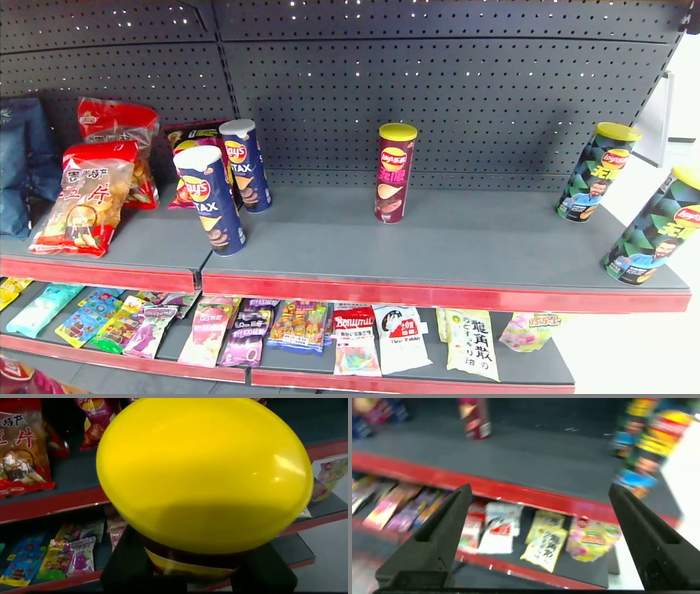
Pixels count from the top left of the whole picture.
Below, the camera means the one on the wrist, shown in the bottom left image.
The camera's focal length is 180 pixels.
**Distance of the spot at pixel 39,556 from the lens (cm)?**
71.9 centimeters

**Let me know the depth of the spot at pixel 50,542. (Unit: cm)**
74.3 centimeters

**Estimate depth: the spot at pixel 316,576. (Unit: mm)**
1125 millimeters

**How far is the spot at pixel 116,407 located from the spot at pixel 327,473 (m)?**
0.860 meters

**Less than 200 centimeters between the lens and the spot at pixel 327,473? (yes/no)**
Yes

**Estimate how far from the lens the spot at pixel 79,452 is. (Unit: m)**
0.514 meters

